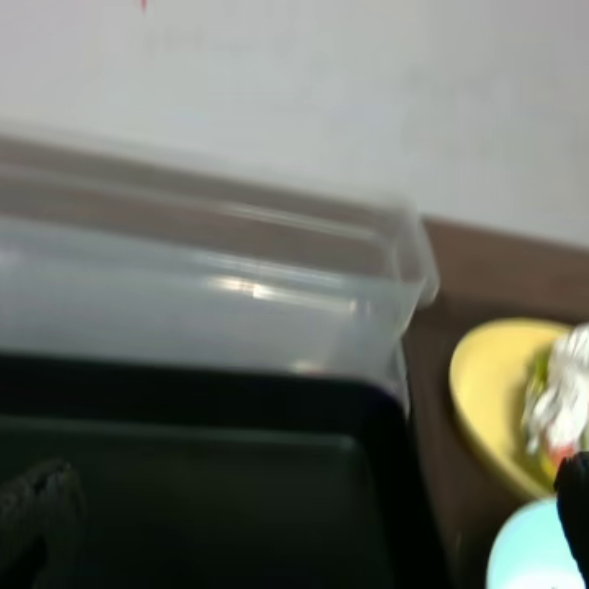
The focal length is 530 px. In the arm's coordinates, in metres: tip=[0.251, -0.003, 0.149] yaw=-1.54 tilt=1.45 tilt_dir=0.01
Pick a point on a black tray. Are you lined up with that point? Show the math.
Black tray: at (249, 472)
Going straight down, the gripper lands: below the picture
Error right in the picture ~ -0.003 m
Error up in the picture ~ 0.124 m
Picture right, in the arm's axes = (cos(yaw), sin(yaw)) = (cos(-1.54), sin(-1.54)) = (0.031, -1.000)
Picture up, in the arm's axes = (-sin(yaw), cos(yaw)) = (1.000, 0.031)
Move = error right * picture right + error up * picture up = -0.003 * (0.031, -1.000) + 0.124 * (1.000, 0.031) = (0.124, 0.007) m
New position = tip + move = (0.251, -0.003) + (0.124, 0.007) = (0.375, 0.004) m
Length of the move = sqrt(0.124**2 + 0.007**2) = 0.124 m
Lined up (within 0.02 m)? 0.124 >= 0.02, so no
